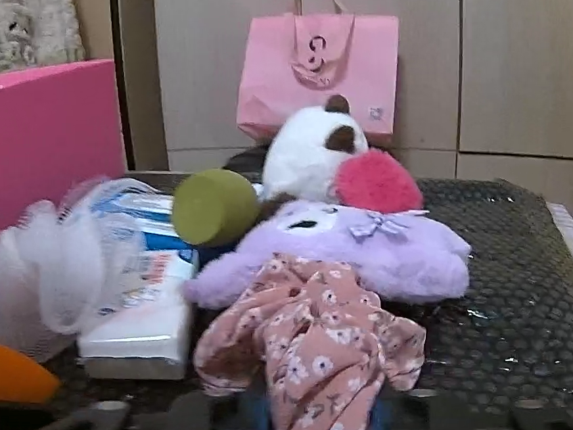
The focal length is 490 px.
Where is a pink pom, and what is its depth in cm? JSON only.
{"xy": [374, 183], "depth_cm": 25.5}
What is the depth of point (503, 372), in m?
0.18
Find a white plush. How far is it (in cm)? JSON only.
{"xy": [300, 167], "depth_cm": 28.6}
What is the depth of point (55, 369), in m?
0.18
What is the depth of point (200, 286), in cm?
19.2
